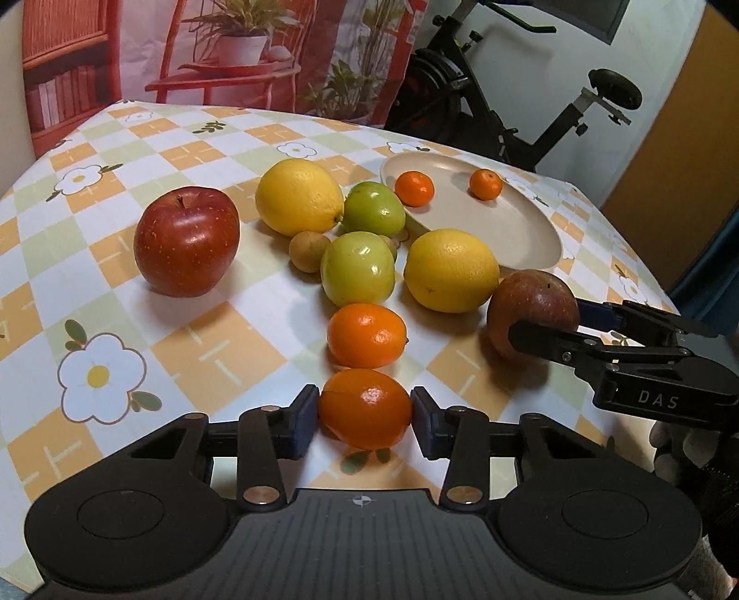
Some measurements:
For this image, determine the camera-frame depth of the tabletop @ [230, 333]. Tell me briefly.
18.5cm, roughly.
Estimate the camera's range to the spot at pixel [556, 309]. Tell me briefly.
Depth: 18.3cm.
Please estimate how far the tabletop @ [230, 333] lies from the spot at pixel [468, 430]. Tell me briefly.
About 14.2cm apart.
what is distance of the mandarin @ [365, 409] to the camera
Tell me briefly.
13.5cm, roughly.
